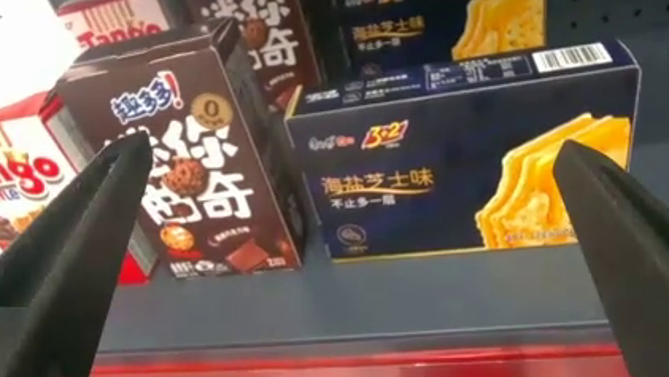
Longest visible extent of the dark blue cracker box at 426,143? Use inches. No need to be exact.

6 inches.

